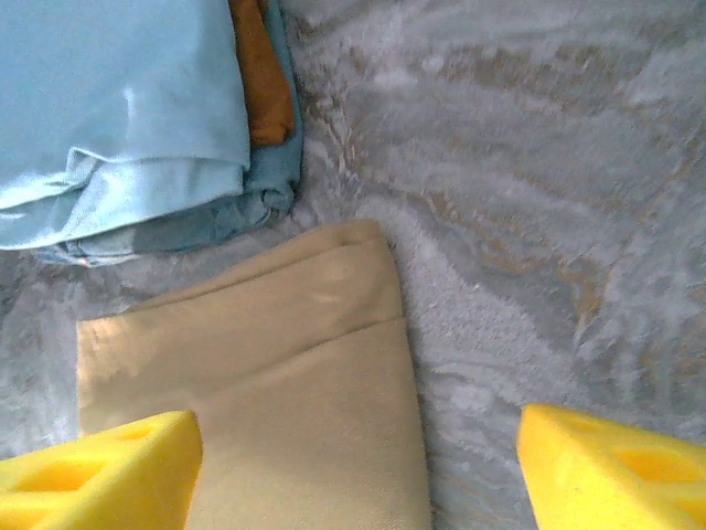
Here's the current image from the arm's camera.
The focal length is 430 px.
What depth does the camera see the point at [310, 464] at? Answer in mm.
256 mm from the camera.
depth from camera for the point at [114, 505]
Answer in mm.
Maybe 63 mm.
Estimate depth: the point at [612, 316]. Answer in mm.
Around 217 mm.
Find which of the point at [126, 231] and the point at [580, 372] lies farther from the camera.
The more distant is the point at [126, 231].
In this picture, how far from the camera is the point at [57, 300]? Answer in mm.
524 mm.
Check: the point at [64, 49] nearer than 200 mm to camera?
Nope.
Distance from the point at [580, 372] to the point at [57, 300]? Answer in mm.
About 569 mm, straight-line.
